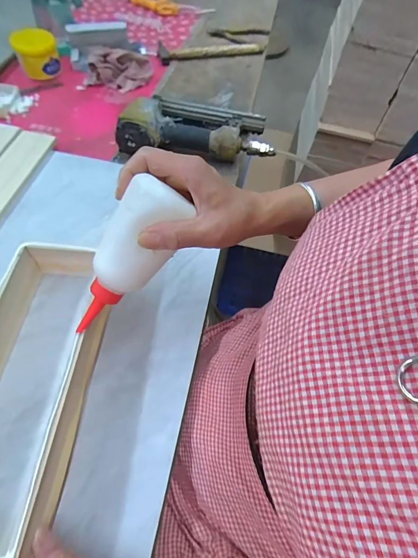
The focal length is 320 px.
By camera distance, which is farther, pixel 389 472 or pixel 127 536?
pixel 127 536

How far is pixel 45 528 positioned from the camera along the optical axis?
25.4cm

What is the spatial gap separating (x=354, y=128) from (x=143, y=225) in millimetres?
485

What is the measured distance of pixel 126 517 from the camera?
28.6 cm

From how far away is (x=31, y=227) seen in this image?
441 mm

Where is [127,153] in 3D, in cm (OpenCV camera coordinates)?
(-13.3, -20.4, 53.2)

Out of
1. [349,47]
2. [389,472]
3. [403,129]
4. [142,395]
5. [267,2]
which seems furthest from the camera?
[267,2]

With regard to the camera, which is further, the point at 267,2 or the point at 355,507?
the point at 267,2

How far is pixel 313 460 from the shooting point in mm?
145

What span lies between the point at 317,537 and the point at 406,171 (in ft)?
0.608

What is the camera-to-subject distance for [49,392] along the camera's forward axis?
338 mm

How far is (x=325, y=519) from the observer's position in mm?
135

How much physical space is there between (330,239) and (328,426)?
0.349ft

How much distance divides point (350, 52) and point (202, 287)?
1.355 ft

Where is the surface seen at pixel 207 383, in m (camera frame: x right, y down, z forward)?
(-0.002, 0.118, 0.363)

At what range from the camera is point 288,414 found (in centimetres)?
16.3

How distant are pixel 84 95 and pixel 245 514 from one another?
73.1cm

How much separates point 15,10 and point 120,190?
2.638ft

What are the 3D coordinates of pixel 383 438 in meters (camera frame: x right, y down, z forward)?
(0.072, 0.066, 0.132)

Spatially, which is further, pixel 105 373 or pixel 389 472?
pixel 105 373

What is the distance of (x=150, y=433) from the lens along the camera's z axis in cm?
32.1

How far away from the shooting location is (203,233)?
26.8 centimetres

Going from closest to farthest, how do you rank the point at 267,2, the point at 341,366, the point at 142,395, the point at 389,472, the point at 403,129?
the point at 389,472 < the point at 341,366 < the point at 142,395 < the point at 403,129 < the point at 267,2
